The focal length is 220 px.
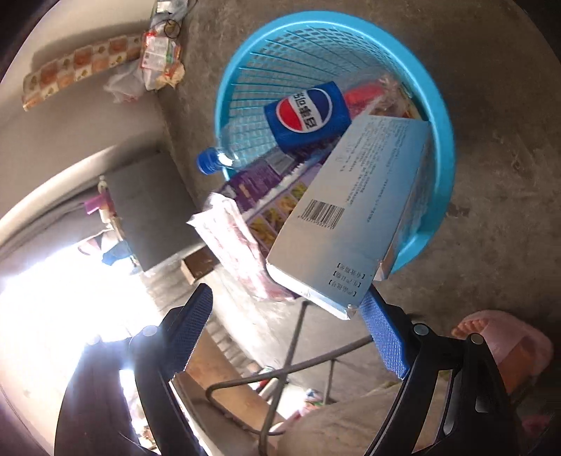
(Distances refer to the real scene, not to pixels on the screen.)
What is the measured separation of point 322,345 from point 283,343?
37.9 cm

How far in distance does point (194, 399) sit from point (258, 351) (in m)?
1.42

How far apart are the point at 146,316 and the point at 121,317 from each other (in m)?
0.31

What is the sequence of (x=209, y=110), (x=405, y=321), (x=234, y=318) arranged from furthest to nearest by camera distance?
(x=234, y=318)
(x=209, y=110)
(x=405, y=321)

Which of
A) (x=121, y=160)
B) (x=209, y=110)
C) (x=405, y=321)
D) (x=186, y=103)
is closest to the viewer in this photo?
(x=405, y=321)

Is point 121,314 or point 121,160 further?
point 121,314

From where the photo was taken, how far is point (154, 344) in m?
0.06

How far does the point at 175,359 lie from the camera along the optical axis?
6.3 centimetres

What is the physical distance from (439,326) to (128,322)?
261.9cm

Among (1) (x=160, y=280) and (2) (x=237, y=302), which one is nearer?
(2) (x=237, y=302)

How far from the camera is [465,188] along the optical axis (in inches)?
9.65

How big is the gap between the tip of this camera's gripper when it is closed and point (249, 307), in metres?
1.12

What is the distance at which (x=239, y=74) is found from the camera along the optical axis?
0.20 m

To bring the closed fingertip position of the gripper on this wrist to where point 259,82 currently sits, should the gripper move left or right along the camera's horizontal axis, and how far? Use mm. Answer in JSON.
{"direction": "left", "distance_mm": 34}

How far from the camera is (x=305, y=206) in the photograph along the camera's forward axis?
127 millimetres

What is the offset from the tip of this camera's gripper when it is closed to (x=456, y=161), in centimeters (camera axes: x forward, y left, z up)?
(11.0, -25.6, 14.2)

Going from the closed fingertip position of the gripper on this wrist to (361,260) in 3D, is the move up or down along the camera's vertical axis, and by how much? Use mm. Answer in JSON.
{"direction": "up", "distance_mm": 22}

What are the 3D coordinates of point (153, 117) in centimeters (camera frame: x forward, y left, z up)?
(87.9, 71.9, 61.0)

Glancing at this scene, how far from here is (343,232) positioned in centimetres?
11.1

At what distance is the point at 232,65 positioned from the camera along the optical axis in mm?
179

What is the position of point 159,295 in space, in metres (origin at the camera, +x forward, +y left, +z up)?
(2.024, 1.417, -0.718)

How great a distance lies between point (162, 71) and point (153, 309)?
2.26 meters

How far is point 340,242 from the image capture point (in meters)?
0.11

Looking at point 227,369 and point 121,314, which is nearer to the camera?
point 227,369

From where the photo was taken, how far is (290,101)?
0.608 feet

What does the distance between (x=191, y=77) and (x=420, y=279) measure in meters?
0.93

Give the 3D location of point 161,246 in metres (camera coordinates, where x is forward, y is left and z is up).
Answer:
(0.917, 0.610, -0.075)
